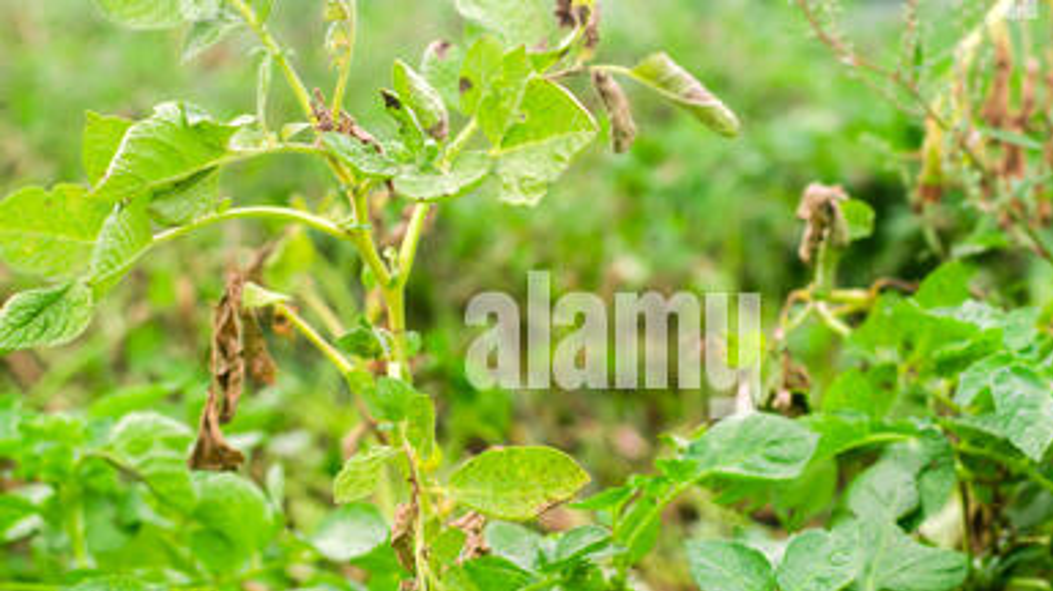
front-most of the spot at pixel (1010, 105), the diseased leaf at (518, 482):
the diseased leaf at (518, 482)
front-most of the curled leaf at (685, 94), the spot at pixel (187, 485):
the curled leaf at (685, 94)
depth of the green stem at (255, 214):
0.665 metres
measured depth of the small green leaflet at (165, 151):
0.633 metres
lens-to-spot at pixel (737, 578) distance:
0.711 metres
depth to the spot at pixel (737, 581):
0.710 metres
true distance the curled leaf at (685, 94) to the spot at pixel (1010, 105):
0.384 metres
